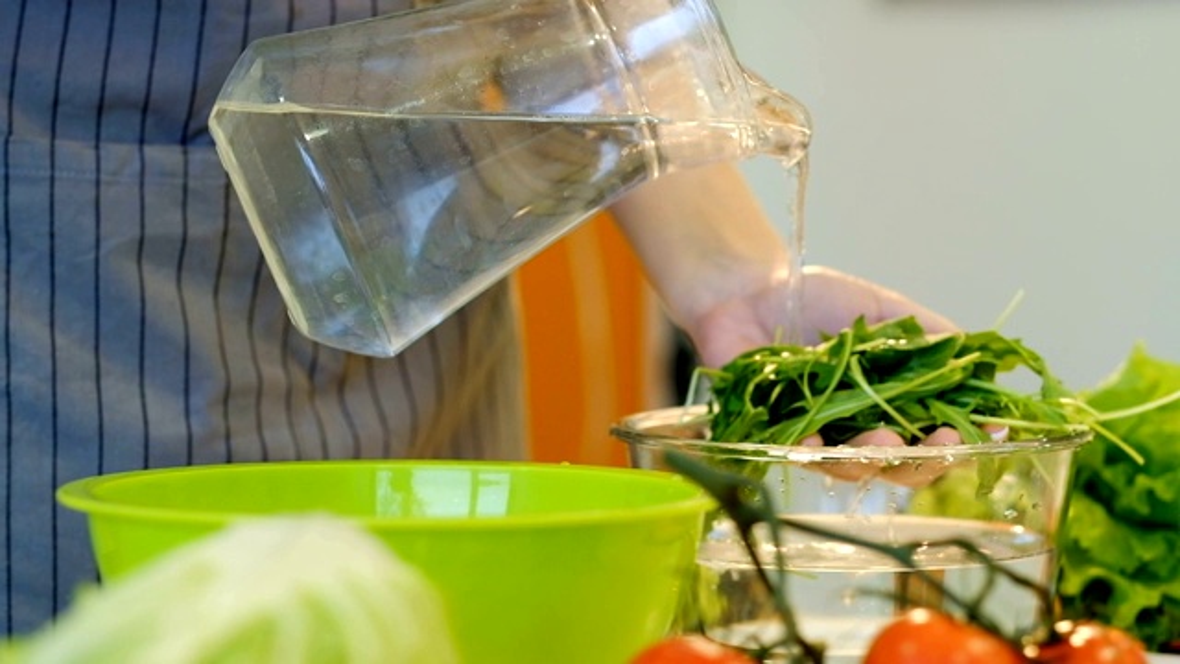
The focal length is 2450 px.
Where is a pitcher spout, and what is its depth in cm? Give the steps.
Position in the image: (778, 120)
Edge pixels: (749, 71), (799, 159)
Apparent size = √((799 - 749)² + (159 - 71)²) = 101 px
Physical size ≈ 4.9 cm
Distance from the camera = focal length × physical size / apparent size = 2450 × 4.9 / 101 = 118.9 cm
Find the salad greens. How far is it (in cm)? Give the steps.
Position in the image: (887, 388)
Edge pixels: (710, 388), (1064, 388)
Apparent size = 1064 - 710 = 354 px
Physical size ≈ 18.7 cm
Distance from the camera = focal length × physical size / apparent size = 2450 × 18.7 / 354 = 129.4 cm
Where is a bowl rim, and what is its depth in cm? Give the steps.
Position in the image: (371, 521)
Edge pixels: (56, 493), (714, 504)
Apparent size = √((714 - 56)² + (504 - 493)²) = 658 px
Physical size ≈ 22.9 cm
Distance from the camera = focal length × physical size / apparent size = 2450 × 22.9 / 658 = 85.3 cm
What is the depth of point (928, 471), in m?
1.128
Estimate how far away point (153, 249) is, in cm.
138.1
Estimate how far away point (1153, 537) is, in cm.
138.1
